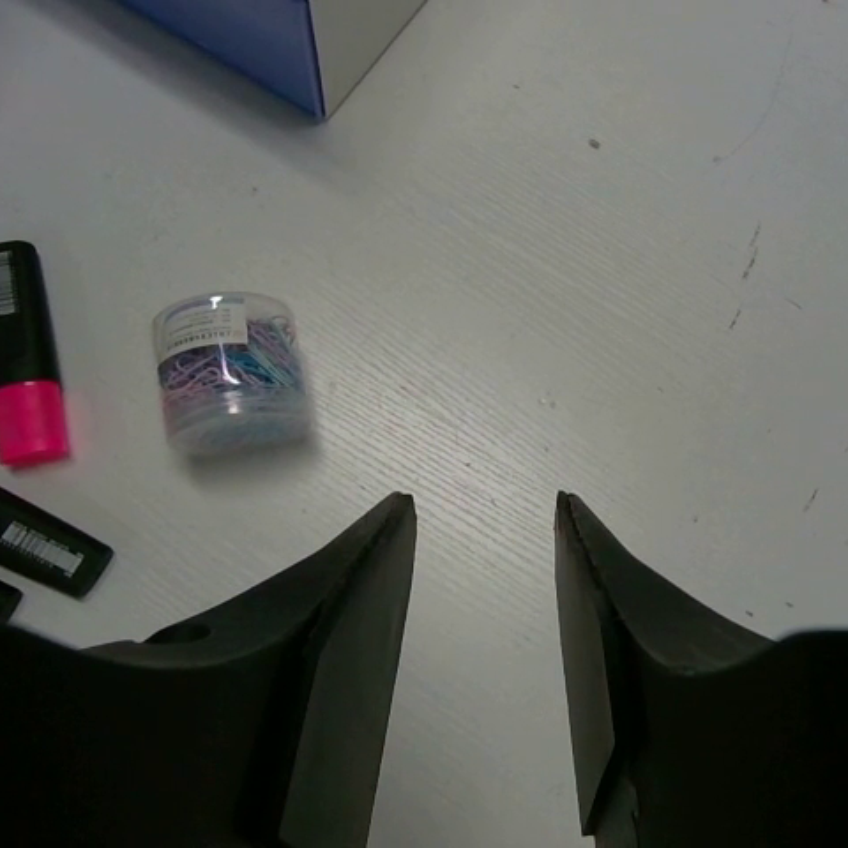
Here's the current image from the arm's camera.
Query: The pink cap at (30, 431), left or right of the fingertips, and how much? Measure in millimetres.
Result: Looks like 200 millimetres to the left.
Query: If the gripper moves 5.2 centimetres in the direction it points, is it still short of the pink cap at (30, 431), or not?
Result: Yes.
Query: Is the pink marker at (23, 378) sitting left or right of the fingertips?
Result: Left, no doubt.
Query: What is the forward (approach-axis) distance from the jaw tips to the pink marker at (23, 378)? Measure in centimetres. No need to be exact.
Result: 12 centimetres more.
